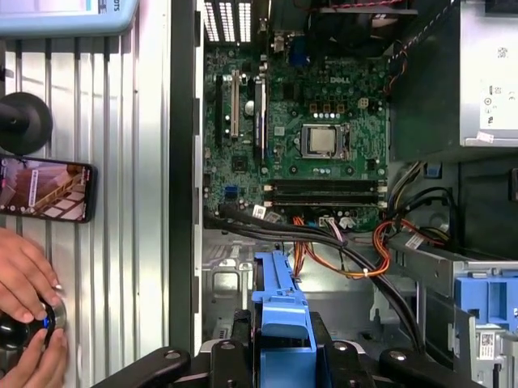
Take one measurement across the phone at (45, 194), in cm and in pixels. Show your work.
Real size ≈ 7.7 cm
Edge pixels: (43, 218), (49, 160)
Size in the image = √((49 - 43)² + (218 - 160)²) = 58 px
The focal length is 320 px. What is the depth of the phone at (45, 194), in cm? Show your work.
Distance from the camera = focal length · real size / size in the image = 320 · 7.7 / 58 = 42.5 cm
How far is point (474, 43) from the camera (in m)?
0.287
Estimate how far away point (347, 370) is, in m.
0.095
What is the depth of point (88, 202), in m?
0.420
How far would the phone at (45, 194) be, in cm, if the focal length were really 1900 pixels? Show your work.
Distance from the camera = focal length · real size / size in the image = 1900 · 7.7 / 58 = 252.2 cm
